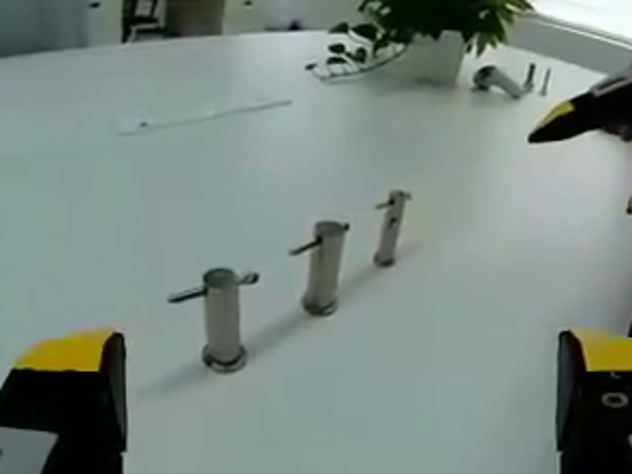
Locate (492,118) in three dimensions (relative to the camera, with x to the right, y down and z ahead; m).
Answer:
(0.324, -0.208, 0.763)

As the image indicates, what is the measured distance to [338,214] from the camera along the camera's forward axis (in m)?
0.426

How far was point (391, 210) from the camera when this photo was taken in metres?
0.343

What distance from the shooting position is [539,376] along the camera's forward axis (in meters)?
0.266

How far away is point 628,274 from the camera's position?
0.365 meters

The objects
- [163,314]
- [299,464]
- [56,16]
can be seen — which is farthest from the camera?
[56,16]

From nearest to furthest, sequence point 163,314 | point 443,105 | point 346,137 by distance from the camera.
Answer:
point 163,314, point 346,137, point 443,105

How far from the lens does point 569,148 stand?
67.1 centimetres

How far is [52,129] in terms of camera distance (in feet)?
1.703

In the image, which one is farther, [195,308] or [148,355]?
[195,308]

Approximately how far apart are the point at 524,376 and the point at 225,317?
191mm

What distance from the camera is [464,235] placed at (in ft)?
1.350

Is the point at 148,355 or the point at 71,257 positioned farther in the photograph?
the point at 71,257

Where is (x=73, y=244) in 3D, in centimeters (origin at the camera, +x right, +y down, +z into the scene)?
(-19.7, 1.5, 33.3)

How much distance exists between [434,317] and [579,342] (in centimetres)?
22.0

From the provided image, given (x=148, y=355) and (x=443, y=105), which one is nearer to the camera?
(x=148, y=355)

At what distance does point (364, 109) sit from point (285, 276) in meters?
0.458

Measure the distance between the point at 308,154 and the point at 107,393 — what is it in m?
0.475

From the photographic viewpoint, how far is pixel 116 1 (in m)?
2.395

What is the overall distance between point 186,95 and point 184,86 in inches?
1.84

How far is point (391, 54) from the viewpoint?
3.092ft

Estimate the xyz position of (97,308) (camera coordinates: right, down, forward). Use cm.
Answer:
(-14.7, 5.5, 28.1)

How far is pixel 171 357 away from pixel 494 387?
197 mm
